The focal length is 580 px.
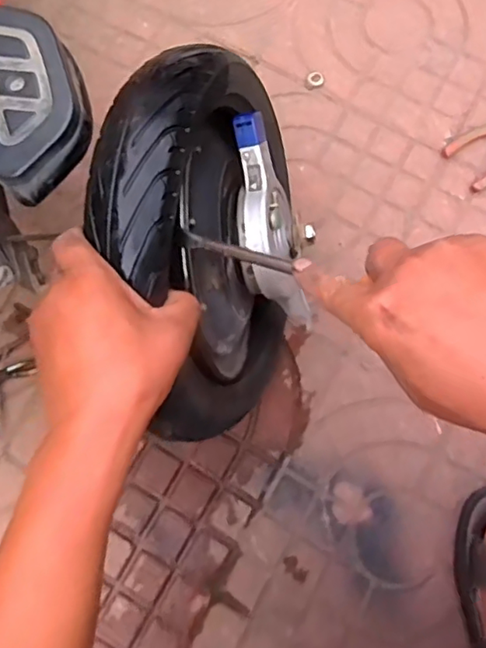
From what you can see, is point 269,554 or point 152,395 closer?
point 152,395

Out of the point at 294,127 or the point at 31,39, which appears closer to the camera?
the point at 31,39

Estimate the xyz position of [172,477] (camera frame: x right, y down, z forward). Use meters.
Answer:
(-0.078, 0.172, 0.719)

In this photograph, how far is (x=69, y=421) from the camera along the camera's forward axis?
1.172 feet

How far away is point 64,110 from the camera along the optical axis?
0.47 meters

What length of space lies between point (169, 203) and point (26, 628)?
0.816 ft

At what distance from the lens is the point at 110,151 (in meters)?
0.40

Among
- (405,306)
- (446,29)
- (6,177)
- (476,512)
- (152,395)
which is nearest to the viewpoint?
(405,306)

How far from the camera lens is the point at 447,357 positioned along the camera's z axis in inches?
9.94

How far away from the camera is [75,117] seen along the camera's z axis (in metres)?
0.47

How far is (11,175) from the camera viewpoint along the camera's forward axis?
460mm

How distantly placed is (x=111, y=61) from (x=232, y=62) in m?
0.41

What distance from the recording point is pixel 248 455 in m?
0.69

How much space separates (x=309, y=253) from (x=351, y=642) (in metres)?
0.43

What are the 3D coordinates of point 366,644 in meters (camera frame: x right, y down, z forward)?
(0.137, 0.338, 0.667)

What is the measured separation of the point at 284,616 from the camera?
2.236ft

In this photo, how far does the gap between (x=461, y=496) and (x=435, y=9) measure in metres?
0.64

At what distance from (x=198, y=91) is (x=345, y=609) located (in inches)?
22.24

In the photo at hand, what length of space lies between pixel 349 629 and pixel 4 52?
2.197ft

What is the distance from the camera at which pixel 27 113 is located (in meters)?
0.47

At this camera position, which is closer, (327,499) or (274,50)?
(327,499)

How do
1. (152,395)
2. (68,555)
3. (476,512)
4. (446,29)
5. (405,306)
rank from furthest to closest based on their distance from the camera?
(446,29) → (476,512) → (152,395) → (68,555) → (405,306)

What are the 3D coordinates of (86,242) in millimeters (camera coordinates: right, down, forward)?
(-103, -57, 396)
